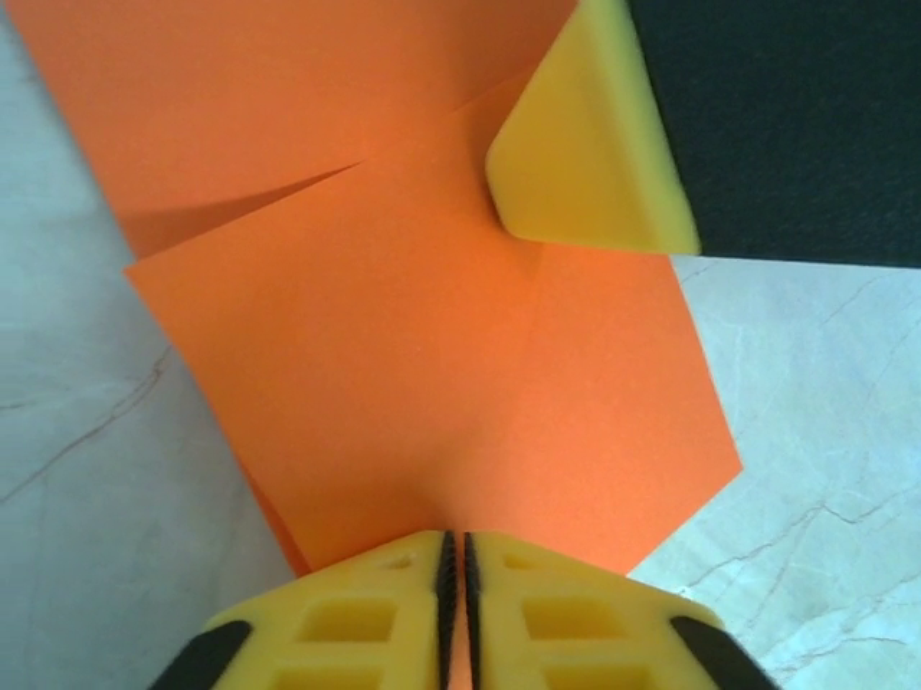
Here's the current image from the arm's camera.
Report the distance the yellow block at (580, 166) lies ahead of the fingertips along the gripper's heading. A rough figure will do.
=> 0.01 m
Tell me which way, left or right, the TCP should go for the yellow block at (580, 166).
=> right
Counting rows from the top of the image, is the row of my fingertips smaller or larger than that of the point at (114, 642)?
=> smaller
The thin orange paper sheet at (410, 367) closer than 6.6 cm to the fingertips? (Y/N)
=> Y
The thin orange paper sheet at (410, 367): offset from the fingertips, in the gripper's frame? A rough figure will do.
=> left 0.01 m, up 0.03 m, forward 0.01 m
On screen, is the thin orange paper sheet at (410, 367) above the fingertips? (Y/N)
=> Y
